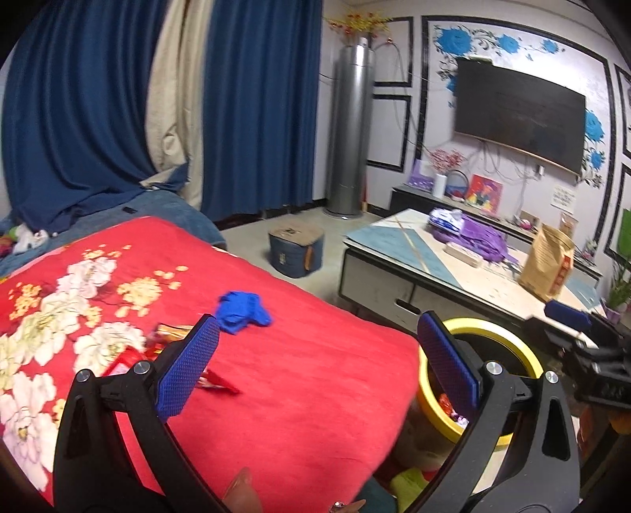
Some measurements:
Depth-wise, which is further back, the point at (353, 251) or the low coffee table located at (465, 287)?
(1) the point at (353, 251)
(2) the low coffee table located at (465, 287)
1
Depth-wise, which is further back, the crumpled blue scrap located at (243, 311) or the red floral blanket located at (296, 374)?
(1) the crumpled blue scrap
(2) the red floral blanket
1
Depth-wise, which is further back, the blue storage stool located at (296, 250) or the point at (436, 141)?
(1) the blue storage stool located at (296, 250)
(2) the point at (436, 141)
2
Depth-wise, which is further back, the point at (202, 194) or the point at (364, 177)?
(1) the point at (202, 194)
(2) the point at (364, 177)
2
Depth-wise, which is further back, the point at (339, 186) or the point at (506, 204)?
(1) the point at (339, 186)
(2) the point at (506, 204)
1
